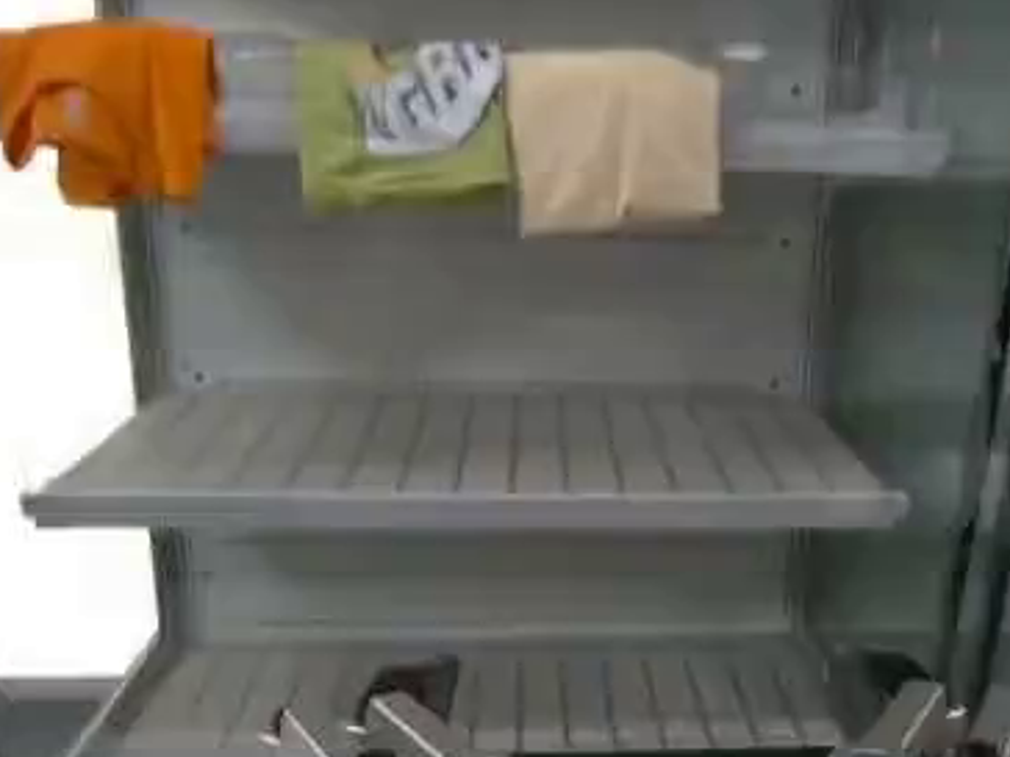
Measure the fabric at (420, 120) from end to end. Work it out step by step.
Real size ≈ 17.9 cm
Opposite edges: (300, 127), (502, 116)
Size in the image = √((502 - 300)² + (127 - 116)²) = 202 px
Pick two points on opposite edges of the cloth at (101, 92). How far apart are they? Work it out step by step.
Real size ≈ 15.1 cm
Opposite edges: (101, 23), (101, 203)
Size in the image = 203 - 23 = 180 px
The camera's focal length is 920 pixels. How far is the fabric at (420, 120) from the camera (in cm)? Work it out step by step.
Depth = focal length × real size / size in the image = 920 × 17.9 / 202 = 81.5 cm
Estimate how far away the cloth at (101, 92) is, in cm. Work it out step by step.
Depth = focal length × real size / size in the image = 920 × 15.1 / 180 = 77.2 cm
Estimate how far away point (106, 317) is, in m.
1.426
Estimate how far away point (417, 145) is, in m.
0.819
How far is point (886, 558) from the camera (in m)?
1.093
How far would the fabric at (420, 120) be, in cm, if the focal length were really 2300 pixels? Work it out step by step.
Depth = focal length × real size / size in the image = 2300 × 17.9 / 202 = 203.8 cm
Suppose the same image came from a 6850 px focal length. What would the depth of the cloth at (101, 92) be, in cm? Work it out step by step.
Depth = focal length × real size / size in the image = 6850 × 15.1 / 180 = 574.6 cm
